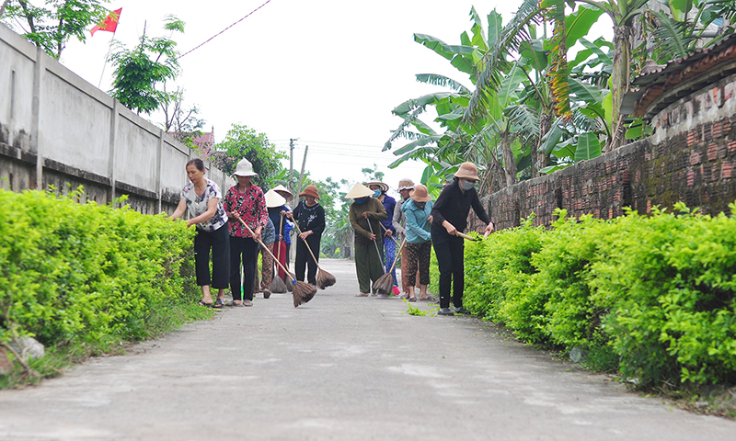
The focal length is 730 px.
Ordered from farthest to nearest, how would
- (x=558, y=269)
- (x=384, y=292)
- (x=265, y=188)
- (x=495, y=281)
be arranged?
(x=265, y=188), (x=384, y=292), (x=495, y=281), (x=558, y=269)

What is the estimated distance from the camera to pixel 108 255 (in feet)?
19.4

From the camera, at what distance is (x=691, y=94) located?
668 centimetres

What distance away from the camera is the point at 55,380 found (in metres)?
4.46

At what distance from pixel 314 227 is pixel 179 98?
18.2 m

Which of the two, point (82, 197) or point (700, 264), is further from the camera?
point (82, 197)

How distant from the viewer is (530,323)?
21.7ft

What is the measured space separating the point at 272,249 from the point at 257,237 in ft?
11.5

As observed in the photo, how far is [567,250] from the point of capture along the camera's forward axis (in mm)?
5762

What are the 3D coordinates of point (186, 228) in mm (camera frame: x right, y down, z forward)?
(-2155, 93, 8711)

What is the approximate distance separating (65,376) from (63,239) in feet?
3.04

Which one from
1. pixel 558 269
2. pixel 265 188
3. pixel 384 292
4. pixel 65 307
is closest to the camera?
pixel 65 307

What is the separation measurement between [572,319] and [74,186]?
19.6 ft

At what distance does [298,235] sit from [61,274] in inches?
333

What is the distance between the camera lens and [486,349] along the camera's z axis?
6.40 metres

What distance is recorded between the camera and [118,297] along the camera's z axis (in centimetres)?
602

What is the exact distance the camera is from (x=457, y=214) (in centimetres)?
962

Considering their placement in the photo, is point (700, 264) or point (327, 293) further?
point (327, 293)

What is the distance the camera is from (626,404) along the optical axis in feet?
14.1

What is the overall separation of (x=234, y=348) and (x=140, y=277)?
1.21 metres

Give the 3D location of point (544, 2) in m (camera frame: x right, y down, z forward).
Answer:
(2.96, -3.68, 12.36)

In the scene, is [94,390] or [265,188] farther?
[265,188]

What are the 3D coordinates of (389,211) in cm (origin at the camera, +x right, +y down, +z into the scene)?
(41, -17, 1407)
